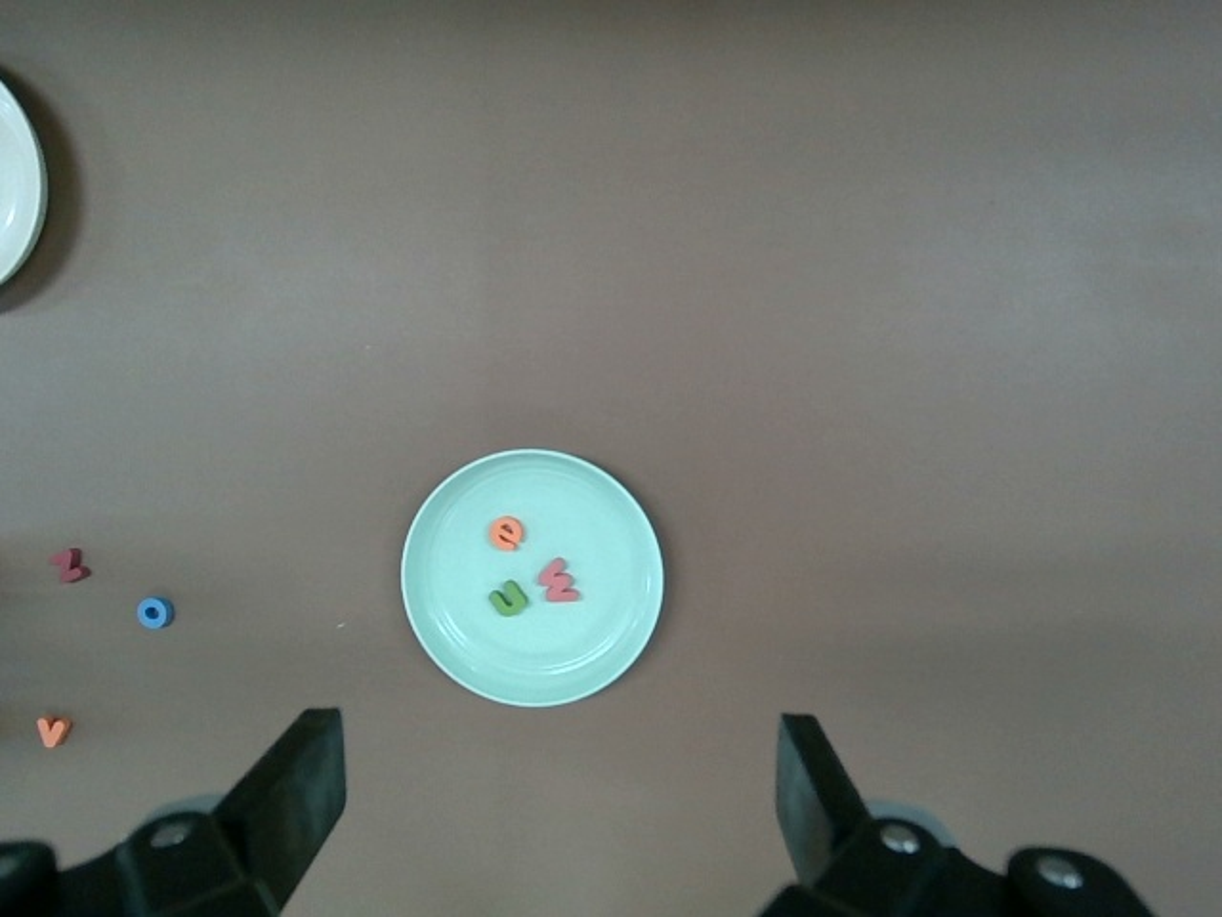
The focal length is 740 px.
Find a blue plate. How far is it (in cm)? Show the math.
Pixel: (554, 654)
Opposite edges: (440, 485), (624, 669)
Apparent size = √((624 - 440)² + (669 - 485)²) = 260 px
Actual size ≈ 19.8 cm
Distance from the camera = focal length · actual size / apparent size = 740 · 19.8 / 260 = 56.4 cm
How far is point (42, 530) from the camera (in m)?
0.602
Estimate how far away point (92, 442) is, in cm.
59.2
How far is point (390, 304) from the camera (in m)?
0.568
